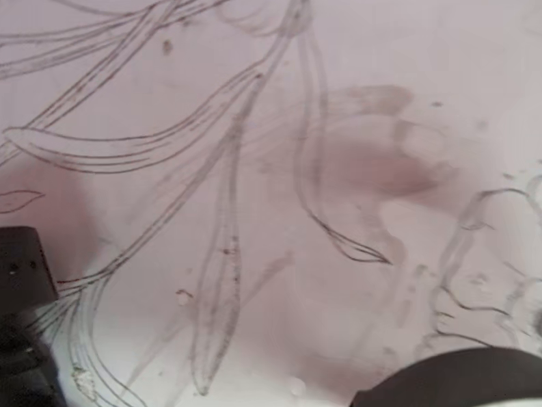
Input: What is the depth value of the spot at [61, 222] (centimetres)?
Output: 15.6 cm
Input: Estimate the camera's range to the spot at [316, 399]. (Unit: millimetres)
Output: 144 mm
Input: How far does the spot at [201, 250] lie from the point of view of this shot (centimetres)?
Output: 15.0 cm
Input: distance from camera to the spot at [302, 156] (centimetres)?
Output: 14.6 cm
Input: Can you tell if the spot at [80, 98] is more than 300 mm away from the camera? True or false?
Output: False
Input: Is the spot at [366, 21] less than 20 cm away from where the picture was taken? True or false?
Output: True
